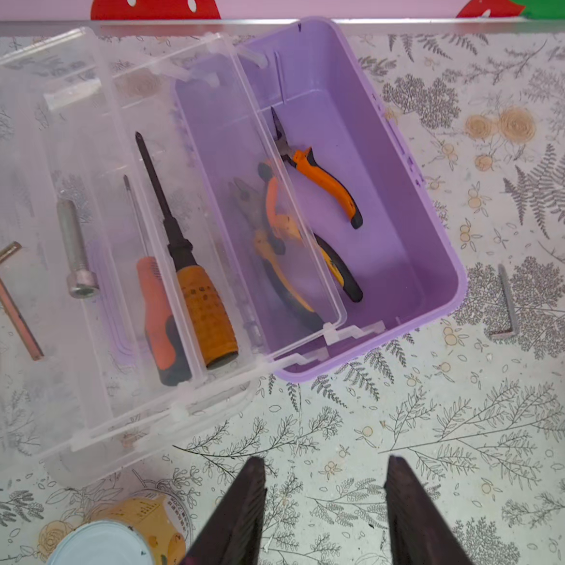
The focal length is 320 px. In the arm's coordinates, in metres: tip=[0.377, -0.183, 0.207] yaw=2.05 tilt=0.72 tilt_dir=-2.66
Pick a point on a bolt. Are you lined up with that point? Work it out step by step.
Bolt: at (80, 281)
Spot straight below the gripper: (323, 411)
Error right in the picture ≈ -0.141 m
Error up in the picture ≈ 0.077 m
Picture right, in the arm's axes = (cos(yaw), sin(yaw)) = (cos(2.05), sin(2.05)) = (-0.461, 0.887)
Picture up, in the arm's axes = (-sin(yaw), cos(yaw)) = (-0.887, -0.461)
Move = error right × picture right + error up × picture up = -0.141 × (-0.461, 0.887) + 0.077 × (-0.887, -0.461) = (-0.003, -0.161) m
Target = tip + move = (0.377, -0.183) + (-0.003, -0.161) = (0.374, -0.344) m
Length of the move = √((-0.003)² + (-0.161)²) = 0.161 m
Lined up (within 0.02 m)? 0.161 ≥ 0.02, so no
